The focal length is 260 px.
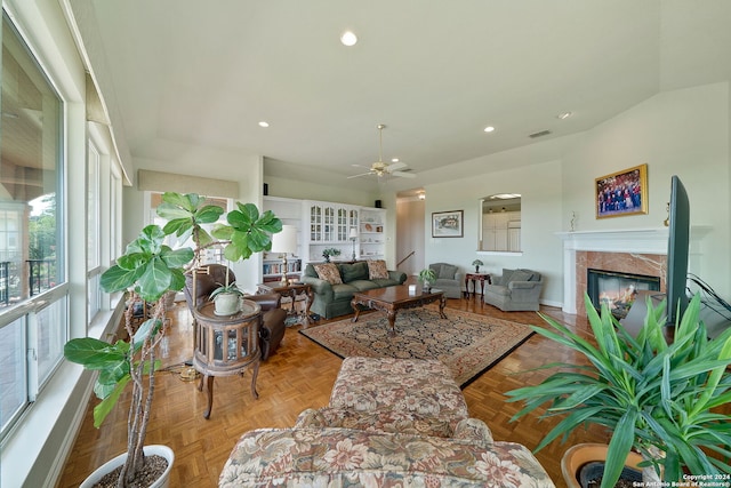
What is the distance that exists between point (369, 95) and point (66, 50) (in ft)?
7.49

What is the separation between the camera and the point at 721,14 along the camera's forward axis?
5.99ft

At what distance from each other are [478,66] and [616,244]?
10.1ft

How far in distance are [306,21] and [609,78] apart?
2926 mm

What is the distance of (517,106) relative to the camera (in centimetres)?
307

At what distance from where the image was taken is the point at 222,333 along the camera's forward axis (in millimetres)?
1737

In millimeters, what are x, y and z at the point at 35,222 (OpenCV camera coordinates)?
(-1877, -124, 1475)

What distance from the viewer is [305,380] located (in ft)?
7.32

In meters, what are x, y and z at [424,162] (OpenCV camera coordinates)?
(1.20, -1.66, 5.29)

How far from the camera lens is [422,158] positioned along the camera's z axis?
5.01m

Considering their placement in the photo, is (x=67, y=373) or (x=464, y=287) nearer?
(x=67, y=373)

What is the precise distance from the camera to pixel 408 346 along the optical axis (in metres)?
2.88

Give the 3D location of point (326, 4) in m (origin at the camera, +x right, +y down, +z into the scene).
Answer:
(-0.26, -1.61, 1.74)

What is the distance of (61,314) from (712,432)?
3.10 m

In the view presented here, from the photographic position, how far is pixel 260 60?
2283mm

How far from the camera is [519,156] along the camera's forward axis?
4.71 meters

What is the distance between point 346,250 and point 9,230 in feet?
18.5

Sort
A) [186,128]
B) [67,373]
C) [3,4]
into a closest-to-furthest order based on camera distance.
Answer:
[3,4]
[67,373]
[186,128]

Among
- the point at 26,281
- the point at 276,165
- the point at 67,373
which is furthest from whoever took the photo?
the point at 276,165

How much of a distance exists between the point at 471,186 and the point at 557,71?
3.44m

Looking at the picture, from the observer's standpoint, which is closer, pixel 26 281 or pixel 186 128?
pixel 26 281

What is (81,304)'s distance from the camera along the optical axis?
6.04 ft

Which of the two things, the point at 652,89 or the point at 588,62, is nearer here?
the point at 588,62
